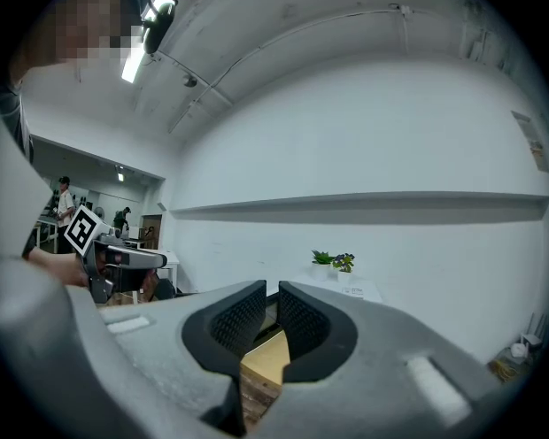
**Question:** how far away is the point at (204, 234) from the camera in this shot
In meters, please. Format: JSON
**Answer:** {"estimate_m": 1.62}

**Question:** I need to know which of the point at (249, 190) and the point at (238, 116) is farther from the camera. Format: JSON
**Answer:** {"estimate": "point at (238, 116)"}

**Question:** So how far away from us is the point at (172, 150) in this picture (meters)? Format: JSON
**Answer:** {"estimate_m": 2.18}

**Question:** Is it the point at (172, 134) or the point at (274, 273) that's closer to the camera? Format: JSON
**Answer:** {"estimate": "point at (274, 273)"}

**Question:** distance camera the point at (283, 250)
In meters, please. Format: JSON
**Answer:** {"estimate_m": 1.02}

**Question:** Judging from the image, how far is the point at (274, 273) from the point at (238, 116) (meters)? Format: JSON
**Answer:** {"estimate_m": 1.87}

